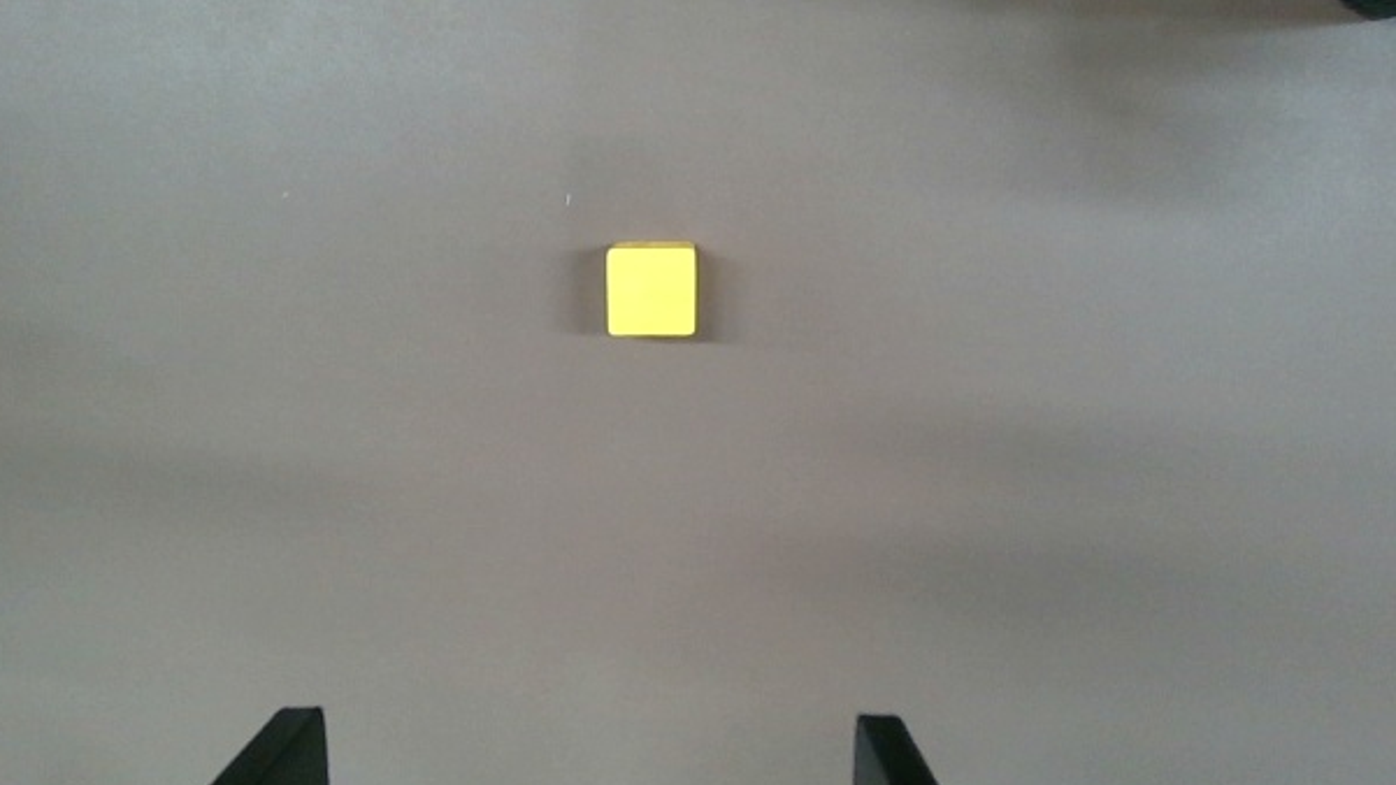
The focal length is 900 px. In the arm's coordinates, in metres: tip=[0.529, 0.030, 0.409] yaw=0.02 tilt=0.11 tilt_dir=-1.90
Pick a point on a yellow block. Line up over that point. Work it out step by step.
Yellow block: at (649, 277)
Spot straight below the gripper: (659, 360)
Error right in the picture: about -0.003 m
Error up in the picture: about 0.056 m
Picture right, in the arm's axes = (cos(yaw), sin(yaw)) = (cos(0.02), sin(0.02)) = (1.000, 0.020)
Picture up, in the arm's axes = (-sin(yaw), cos(yaw)) = (-0.020, 1.000)
Move = error right * picture right + error up * picture up = -0.003 * (1.000, 0.020) + 0.056 * (-0.020, 1.000) = (-0.004, 0.056) m
New position = tip + move = (0.529, 0.030) + (-0.004, 0.056) = (0.525, 0.086) m
Distance to move = sqrt((-0.004)^2 + 0.056^2) = 0.056 m
Lined up to begin with (within 0.02 m)? 0.056 >= 0.02, so no
